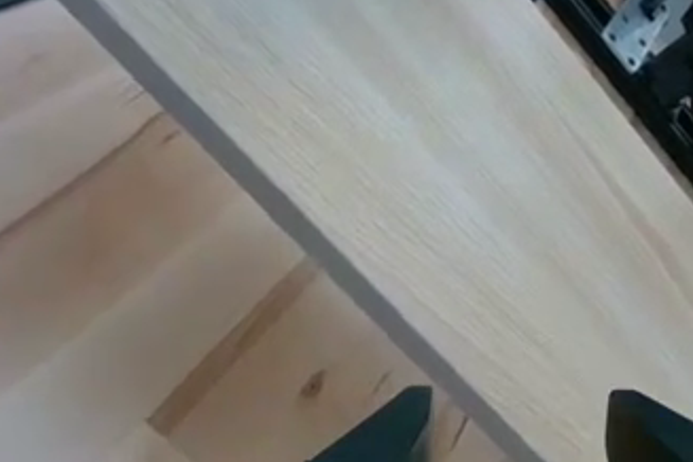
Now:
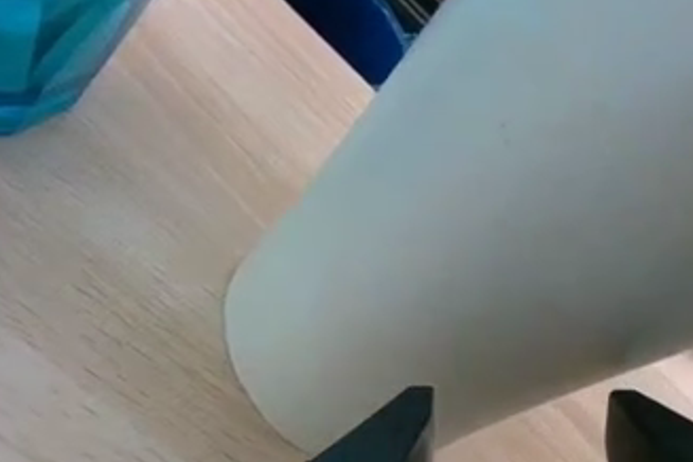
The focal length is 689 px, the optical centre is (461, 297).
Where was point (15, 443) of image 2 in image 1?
[326, 74]
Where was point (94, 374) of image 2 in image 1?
[355, 58]
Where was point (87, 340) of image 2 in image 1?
[352, 43]
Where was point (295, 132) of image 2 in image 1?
out of view
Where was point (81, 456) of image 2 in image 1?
[351, 89]
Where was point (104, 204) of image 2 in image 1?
out of view
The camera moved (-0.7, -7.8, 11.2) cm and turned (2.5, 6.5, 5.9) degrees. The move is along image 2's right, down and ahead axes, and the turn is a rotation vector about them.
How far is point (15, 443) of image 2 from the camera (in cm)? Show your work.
Match in image 1: (326, 74)
Lens distortion: small
With the camera's turn undone = (326, 74) rotated by (-2.5, -6.5, -5.9) degrees = (224, 120)
Shift in y = 120 - 443 = -323 px
Pixels from centre = 120 - 297 = -177 px
Depth = (focal length × move down - pixels from centre × move ahead) / shift = (689 × (-7.8) - (-177) × 11.2) / (-323) = (-5374.2 - (-1982.4)) / (-323) = -3391.8 / (-323) = 10.5 cm
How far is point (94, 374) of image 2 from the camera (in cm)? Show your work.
Match in image 1: (355, 58)
Lens distortion: small
With the camera's turn undone = (355, 58) rotated by (-2.5, -6.5, -5.9) degrees = (252, 102)
Shift in y = 102 - 374 = -272 px
Pixels from centre = 102 - 297 = -195 px
Depth = (focal length × move down - pixels from centre × move ahead) / shift = (689 × (-7.8) - (-195) × 11.2) / (-272) = (-5374.2 - (-2184)) / (-272) = -3190.2 / (-272) = 11.7 cm
